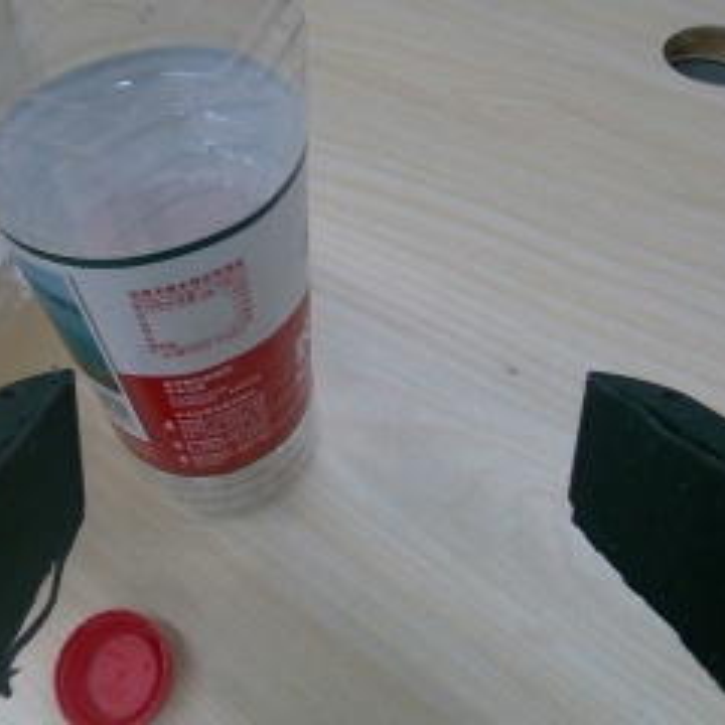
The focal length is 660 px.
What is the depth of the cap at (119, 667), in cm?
19.5
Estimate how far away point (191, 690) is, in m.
0.19
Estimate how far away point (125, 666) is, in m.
0.19
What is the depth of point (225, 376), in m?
0.15
